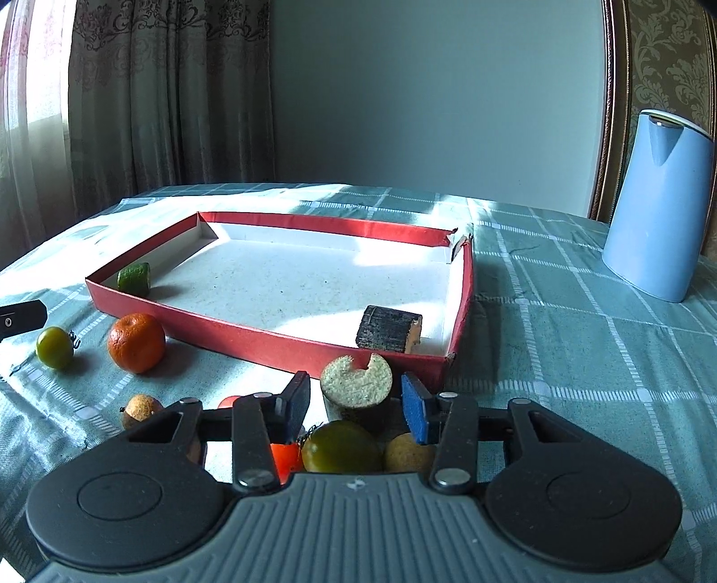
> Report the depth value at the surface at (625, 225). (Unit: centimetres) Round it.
32cm
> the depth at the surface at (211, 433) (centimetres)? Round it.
8cm
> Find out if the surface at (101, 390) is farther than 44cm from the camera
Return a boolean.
false
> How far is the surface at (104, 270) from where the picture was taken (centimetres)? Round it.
26cm
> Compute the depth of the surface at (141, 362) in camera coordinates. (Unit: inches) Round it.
7in
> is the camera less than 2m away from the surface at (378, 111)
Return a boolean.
true
